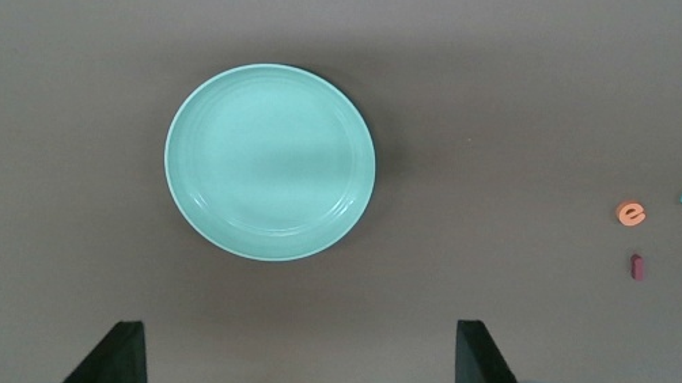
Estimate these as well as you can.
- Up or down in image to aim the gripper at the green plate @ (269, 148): Up
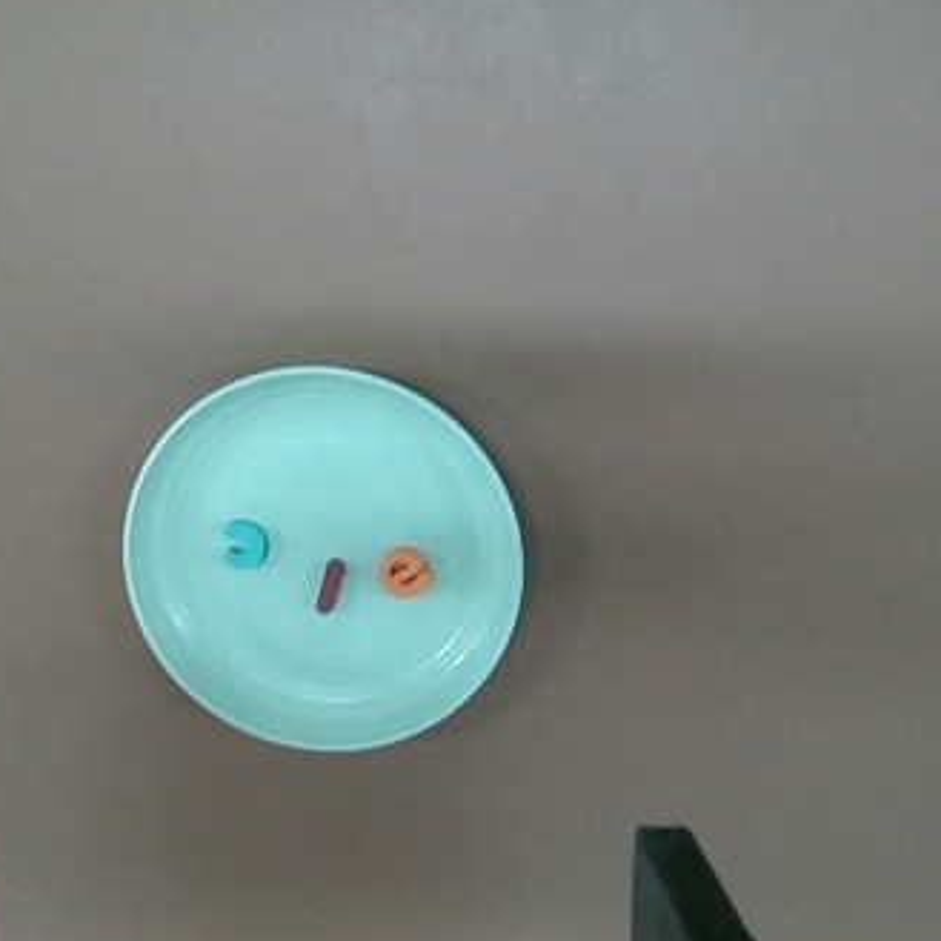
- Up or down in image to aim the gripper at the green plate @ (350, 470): Up
